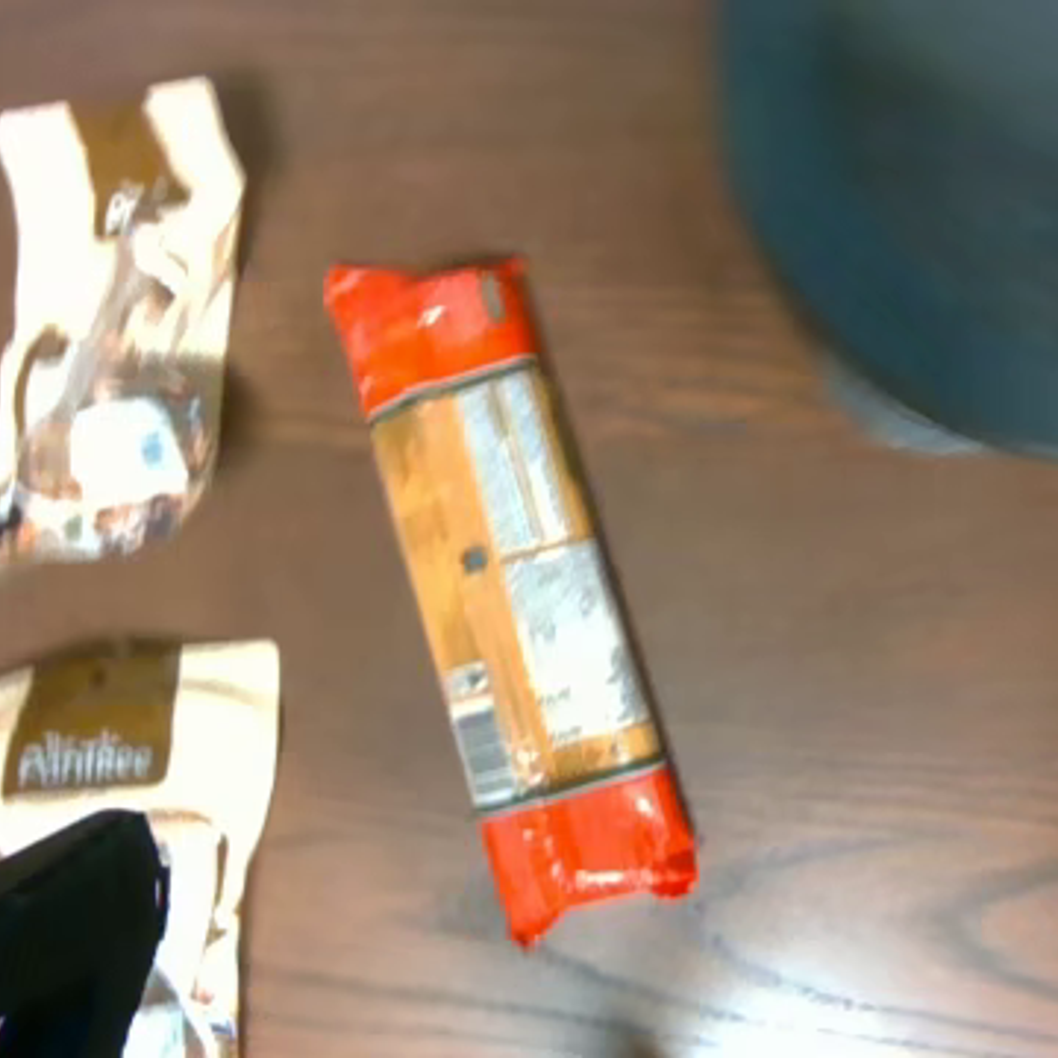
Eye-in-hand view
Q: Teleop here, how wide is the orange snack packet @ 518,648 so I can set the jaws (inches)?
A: It measures about 3.4 in.
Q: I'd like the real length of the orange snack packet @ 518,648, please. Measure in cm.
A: Roughly 28.1 cm at its longest.
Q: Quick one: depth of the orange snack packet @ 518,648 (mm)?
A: Roughly 406 mm.
